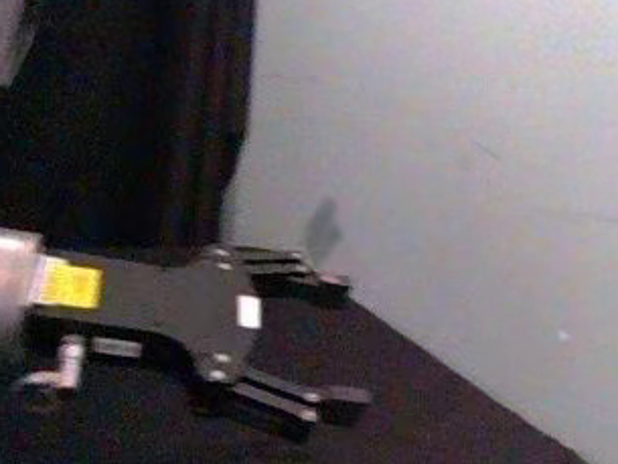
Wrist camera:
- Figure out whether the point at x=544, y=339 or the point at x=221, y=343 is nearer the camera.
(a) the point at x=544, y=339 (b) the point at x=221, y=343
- b
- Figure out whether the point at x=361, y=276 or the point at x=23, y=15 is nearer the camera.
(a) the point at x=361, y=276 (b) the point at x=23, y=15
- b
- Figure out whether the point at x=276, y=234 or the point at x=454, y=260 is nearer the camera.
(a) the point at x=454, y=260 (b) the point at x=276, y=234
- a
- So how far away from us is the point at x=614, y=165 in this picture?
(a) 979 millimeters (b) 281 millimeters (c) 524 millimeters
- c
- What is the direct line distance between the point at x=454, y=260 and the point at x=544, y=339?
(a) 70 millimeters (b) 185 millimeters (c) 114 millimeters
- c
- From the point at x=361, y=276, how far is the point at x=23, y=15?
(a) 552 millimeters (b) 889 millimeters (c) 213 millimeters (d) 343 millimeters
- a
